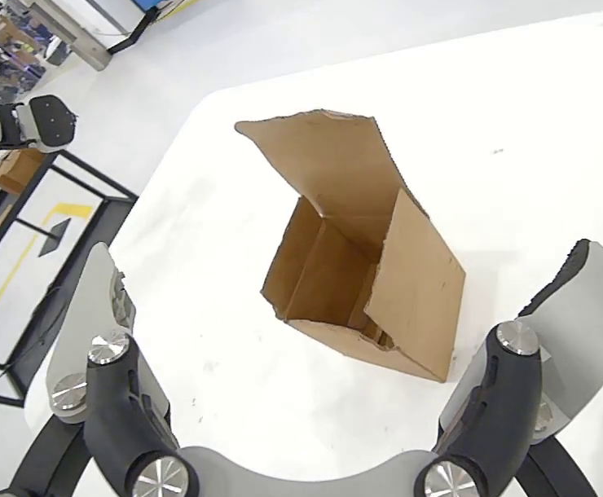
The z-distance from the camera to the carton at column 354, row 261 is 316 millimeters.
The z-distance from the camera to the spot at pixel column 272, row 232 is 437 millimeters.
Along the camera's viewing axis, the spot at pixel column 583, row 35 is 303 millimeters out.
